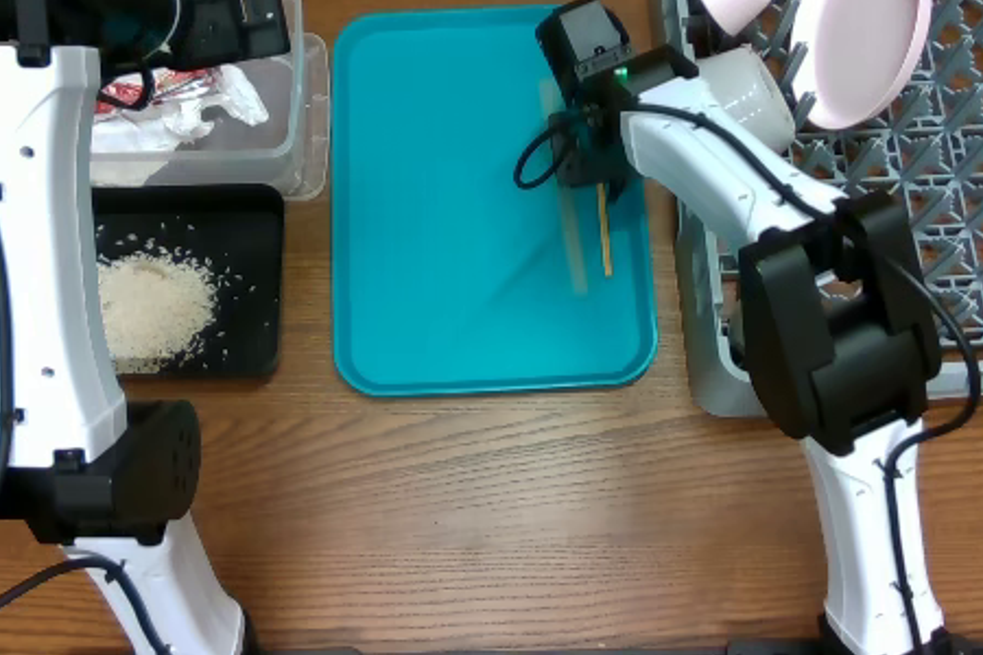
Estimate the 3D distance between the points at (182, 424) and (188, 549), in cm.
12.3
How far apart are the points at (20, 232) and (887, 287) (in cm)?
43.6
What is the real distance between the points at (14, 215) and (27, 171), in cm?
1.9
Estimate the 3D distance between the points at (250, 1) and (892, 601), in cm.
54.7
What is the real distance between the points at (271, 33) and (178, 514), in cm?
27.2
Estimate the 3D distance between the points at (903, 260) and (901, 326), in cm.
3.7
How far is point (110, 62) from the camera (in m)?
0.57
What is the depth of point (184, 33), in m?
0.56
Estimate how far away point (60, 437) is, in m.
0.42
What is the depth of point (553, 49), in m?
0.79
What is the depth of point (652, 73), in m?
0.70
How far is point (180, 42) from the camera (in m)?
0.56
